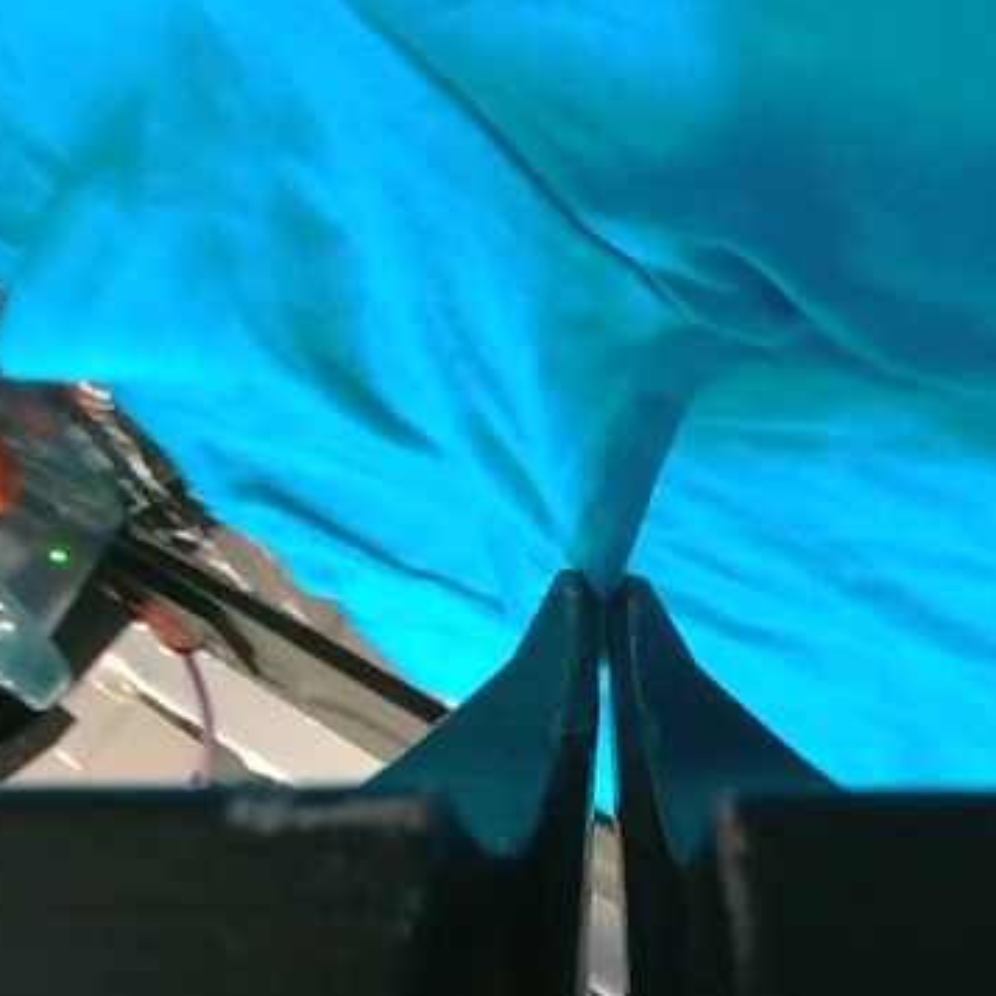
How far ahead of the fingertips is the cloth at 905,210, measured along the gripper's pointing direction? ~0.5 in.
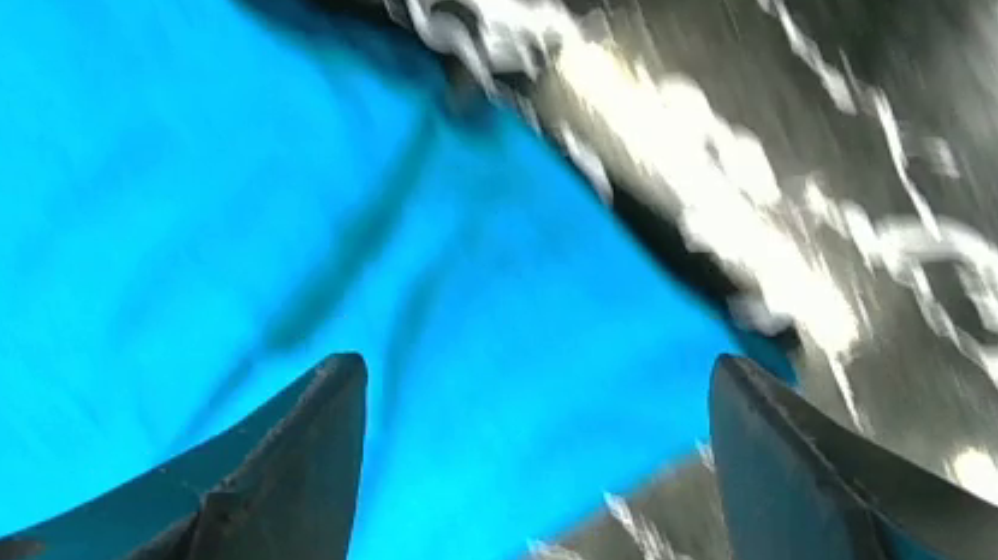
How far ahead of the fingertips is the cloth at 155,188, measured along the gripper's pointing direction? ~3.1 in.
